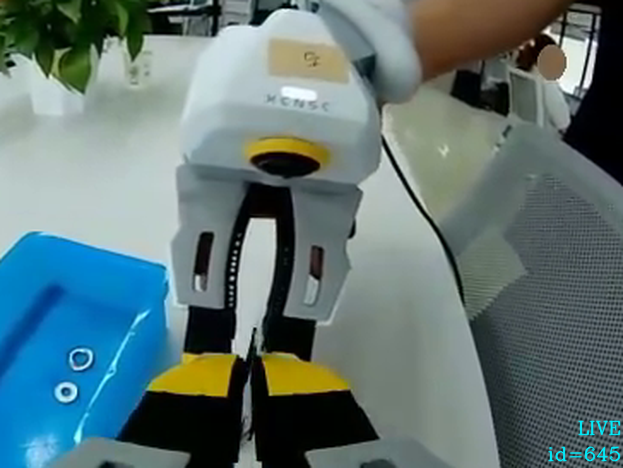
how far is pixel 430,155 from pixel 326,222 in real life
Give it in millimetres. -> About 3018 millimeters
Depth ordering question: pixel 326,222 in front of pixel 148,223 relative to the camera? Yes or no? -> Yes
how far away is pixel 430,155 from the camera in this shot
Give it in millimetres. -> About 2932 millimeters
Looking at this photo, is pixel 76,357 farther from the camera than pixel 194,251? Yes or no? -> Yes
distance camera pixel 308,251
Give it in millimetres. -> About 163 millimeters
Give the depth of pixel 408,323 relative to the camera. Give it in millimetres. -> About 288 millimeters
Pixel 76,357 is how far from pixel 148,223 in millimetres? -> About 165 millimeters
